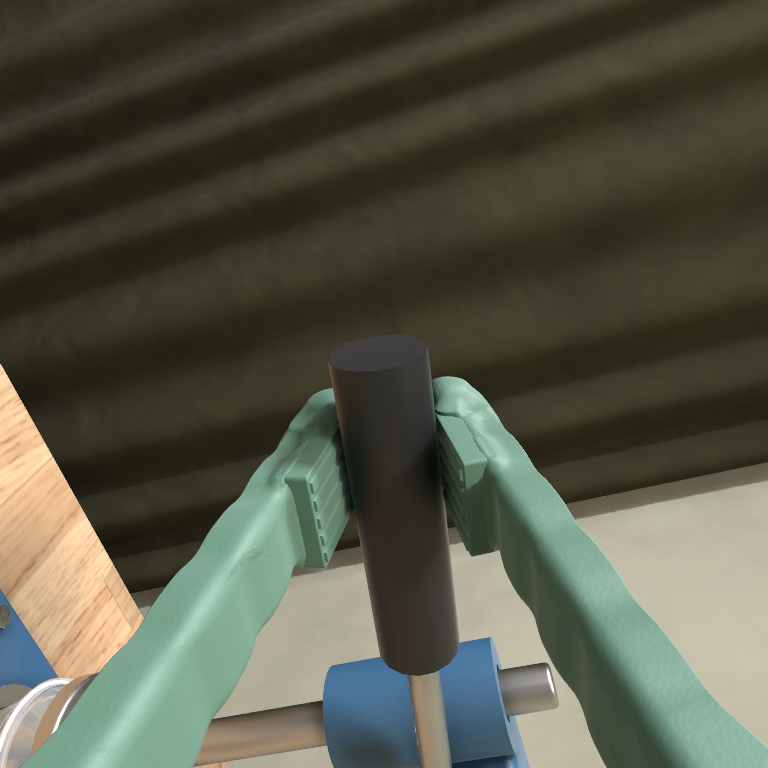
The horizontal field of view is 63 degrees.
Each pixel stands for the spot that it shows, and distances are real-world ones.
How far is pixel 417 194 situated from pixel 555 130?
8.42 inches

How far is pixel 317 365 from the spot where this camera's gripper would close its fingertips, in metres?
0.794

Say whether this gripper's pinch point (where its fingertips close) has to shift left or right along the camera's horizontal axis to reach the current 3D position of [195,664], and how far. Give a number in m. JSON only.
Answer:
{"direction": "left", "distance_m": 0.034}

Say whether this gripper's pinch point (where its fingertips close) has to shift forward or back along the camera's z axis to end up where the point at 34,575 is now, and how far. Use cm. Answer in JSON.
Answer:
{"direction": "forward", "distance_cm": 16.7}

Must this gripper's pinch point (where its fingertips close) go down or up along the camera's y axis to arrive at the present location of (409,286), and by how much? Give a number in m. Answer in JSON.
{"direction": "up", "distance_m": 0.160}

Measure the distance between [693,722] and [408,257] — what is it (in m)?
0.867

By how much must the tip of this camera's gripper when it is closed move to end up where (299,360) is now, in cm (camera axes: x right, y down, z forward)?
(-13.5, -5.1, 79.8)

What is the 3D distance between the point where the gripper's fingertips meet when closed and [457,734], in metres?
0.119

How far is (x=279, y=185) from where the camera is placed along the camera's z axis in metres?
0.932

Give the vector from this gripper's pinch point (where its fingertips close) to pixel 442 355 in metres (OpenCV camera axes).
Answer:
(0.082, -0.056, 0.740)

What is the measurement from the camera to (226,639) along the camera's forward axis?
11.1cm

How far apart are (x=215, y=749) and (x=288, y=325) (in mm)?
761

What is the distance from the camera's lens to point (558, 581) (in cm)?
10.1

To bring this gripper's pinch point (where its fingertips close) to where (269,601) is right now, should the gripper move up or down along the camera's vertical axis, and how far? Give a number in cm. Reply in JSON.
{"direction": "down", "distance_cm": 3.0}

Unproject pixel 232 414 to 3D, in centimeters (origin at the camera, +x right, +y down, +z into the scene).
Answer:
(-23.3, 4.7, 96.3)

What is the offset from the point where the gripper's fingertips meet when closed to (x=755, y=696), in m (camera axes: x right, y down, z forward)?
(0.357, 0.289, 0.432)

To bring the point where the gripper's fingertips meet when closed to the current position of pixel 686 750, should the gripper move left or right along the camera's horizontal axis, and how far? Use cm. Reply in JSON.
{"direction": "right", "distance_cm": 3.2}

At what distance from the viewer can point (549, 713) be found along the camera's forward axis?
2.143 feet

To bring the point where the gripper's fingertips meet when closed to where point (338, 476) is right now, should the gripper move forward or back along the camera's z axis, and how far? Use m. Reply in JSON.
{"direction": "back", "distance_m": 0.020}

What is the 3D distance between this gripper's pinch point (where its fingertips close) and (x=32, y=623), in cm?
27.2
